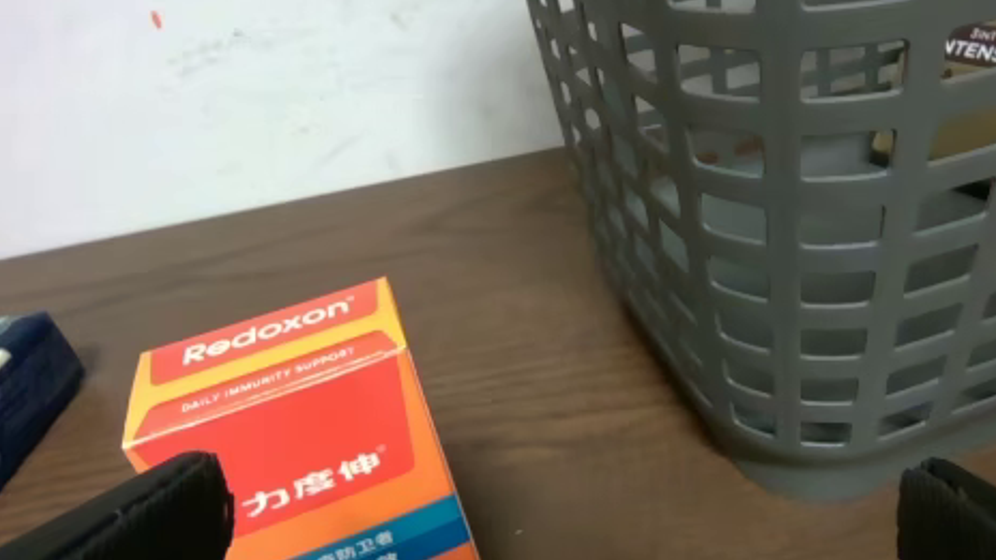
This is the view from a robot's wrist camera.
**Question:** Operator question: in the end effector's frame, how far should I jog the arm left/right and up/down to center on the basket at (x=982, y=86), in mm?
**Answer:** Right: 102 mm / up: 33 mm

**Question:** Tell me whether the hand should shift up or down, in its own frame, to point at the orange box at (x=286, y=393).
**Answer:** Down

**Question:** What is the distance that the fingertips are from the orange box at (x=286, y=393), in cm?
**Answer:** Approx. 10 cm

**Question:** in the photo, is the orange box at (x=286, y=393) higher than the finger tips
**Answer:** Yes

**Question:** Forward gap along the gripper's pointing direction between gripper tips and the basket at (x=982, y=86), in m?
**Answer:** Approx. 0.10 m

